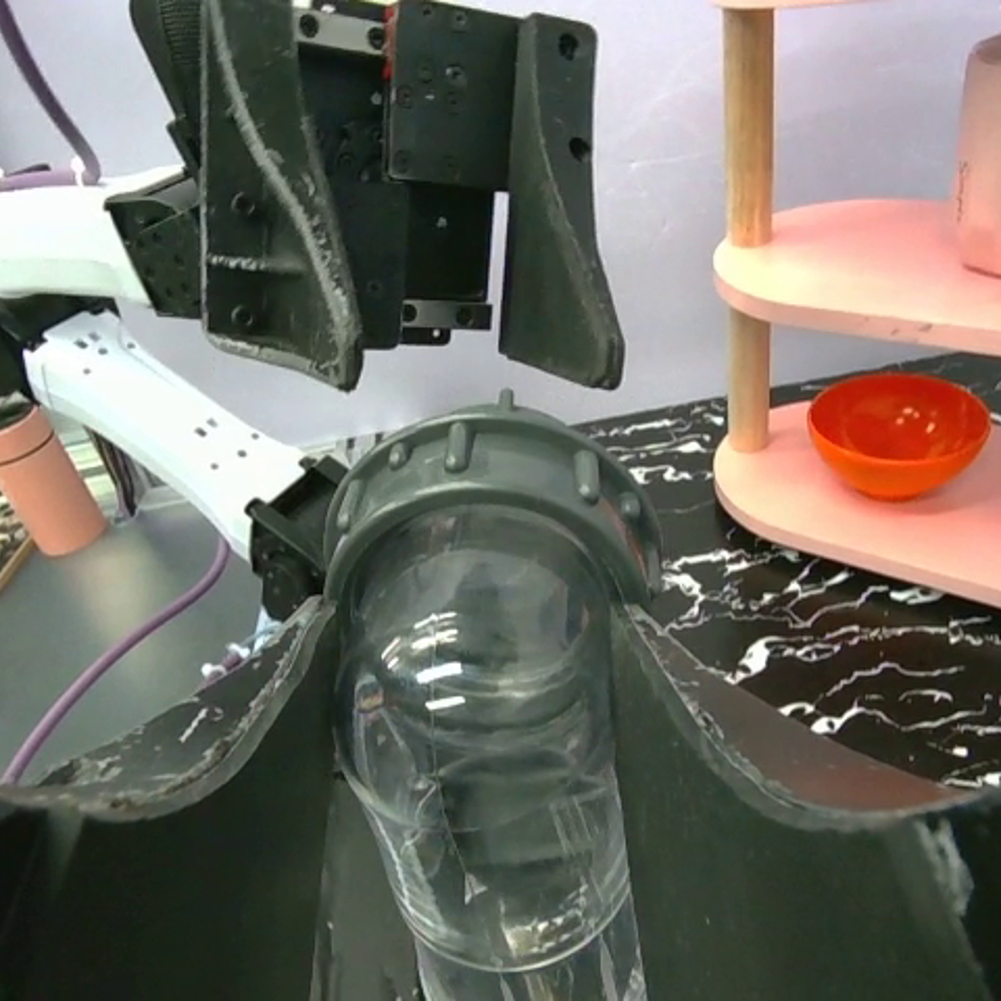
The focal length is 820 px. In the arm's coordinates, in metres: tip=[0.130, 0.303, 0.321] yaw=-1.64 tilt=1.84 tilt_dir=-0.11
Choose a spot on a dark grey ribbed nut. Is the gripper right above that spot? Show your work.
Dark grey ribbed nut: at (493, 491)
Going straight down, the gripper lands at: (480, 615)
Gap right in the picture ≈ 0.007 m
Gap up in the picture ≈ 0.001 m
Picture right, in the arm's axes = (cos(yaw), sin(yaw)) = (cos(-1.64), sin(-1.64)) = (-0.069, -0.998)
Picture up, in the arm's axes = (-sin(yaw), cos(yaw)) = (0.998, -0.069)
Move = gap right × picture right + gap up × picture up = 0.007 × (-0.069, -0.998) + 0.001 × (0.998, -0.069) = (0.001, -0.007) m
Target = tip + move = (0.130, 0.303) + (0.001, -0.007) = (0.131, 0.296) m
Length of the move = √(0.001² + (-0.007)²) = 0.007 m
Lined up (within 0.02 m)? 0.007 < 0.02, so yes
